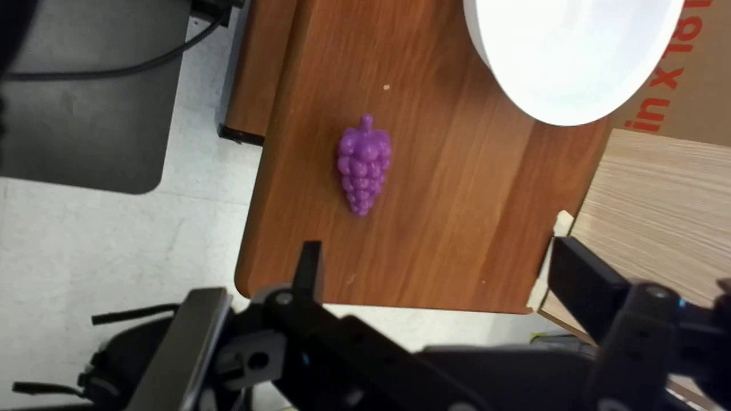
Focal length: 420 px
Question: What's the depth to the bumpy purple berry-cluster toy at (365, 162), in centimetres? A rough figure will do.
Answer: 31 cm

Question: How far does the camera sit from pixel (666, 170), in centimetres? A rough figure will do.
Answer: 41 cm

Question: Roughly how far is pixel (332, 75) from the bumpy purple berry-cluster toy at (365, 162) in the actual scene, in centimetres? A rough figure will do.
Answer: 7 cm

Question: In this image, is pixel (284, 145) over 20 cm away from the camera?
Answer: Yes

Question: distance pixel (279, 355) and pixel (284, 145)
Give it in centimetres. A rough figure will do.
Answer: 22 cm

Question: How far does pixel (518, 57) sit from pixel (364, 206), in centimetres? A rough figure will do.
Answer: 18 cm

